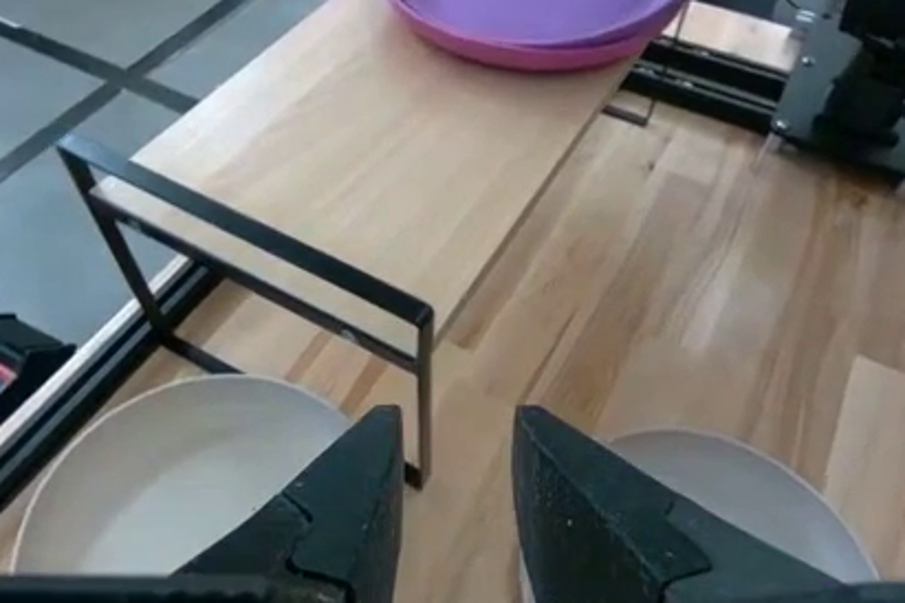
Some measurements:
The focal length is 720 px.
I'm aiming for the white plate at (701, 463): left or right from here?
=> right
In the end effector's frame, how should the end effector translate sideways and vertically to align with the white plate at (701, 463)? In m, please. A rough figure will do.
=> right by 0.17, down by 0.17
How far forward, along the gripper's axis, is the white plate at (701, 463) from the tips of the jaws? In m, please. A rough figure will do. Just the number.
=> 0.27
